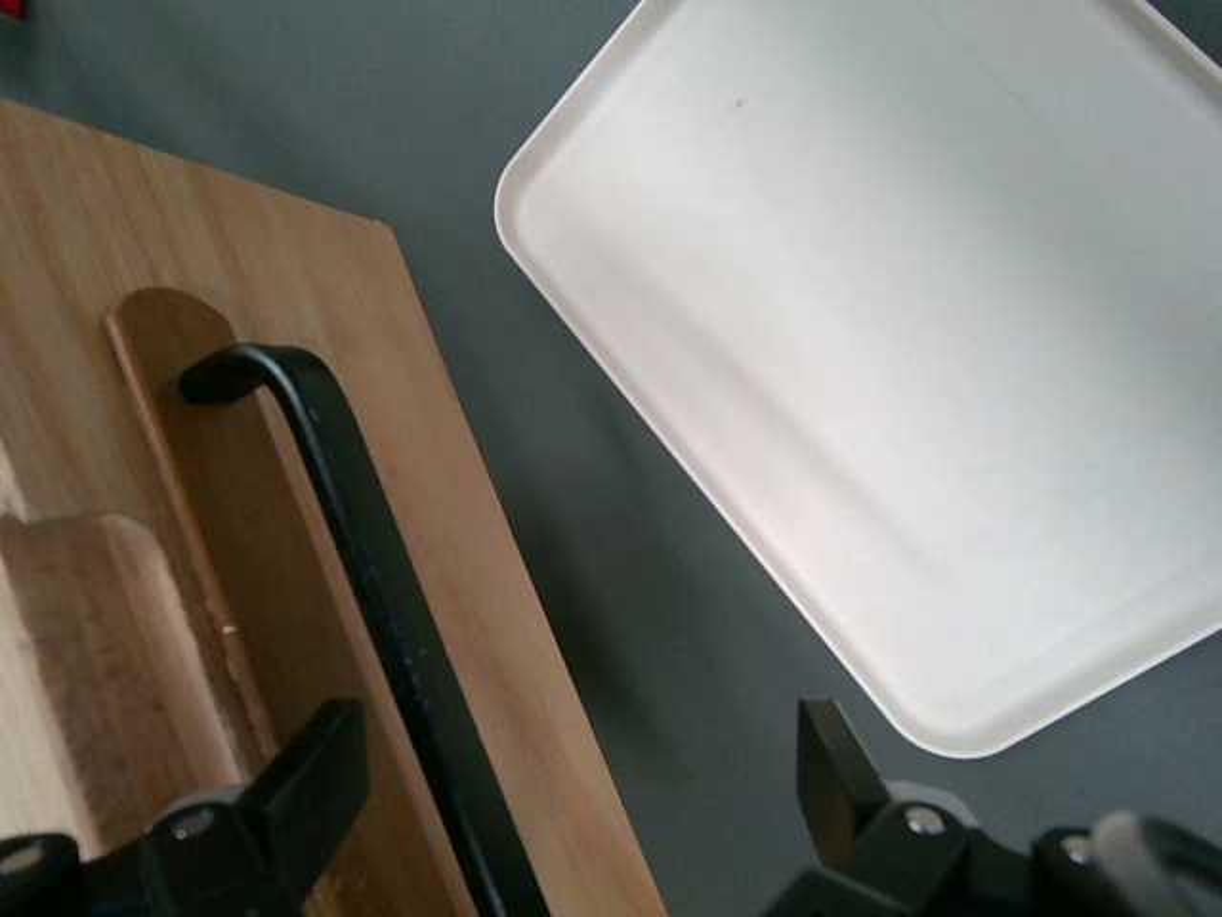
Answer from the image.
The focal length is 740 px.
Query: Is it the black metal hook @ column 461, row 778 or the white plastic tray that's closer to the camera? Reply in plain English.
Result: Weighing the black metal hook @ column 461, row 778 against the white plastic tray for camera distance, the nearer is the black metal hook.
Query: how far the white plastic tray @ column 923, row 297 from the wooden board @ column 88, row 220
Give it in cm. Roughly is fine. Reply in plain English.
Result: In the real scene, the white plastic tray @ column 923, row 297 and the wooden board @ column 88, row 220 are separated by 31 cm, point to point.
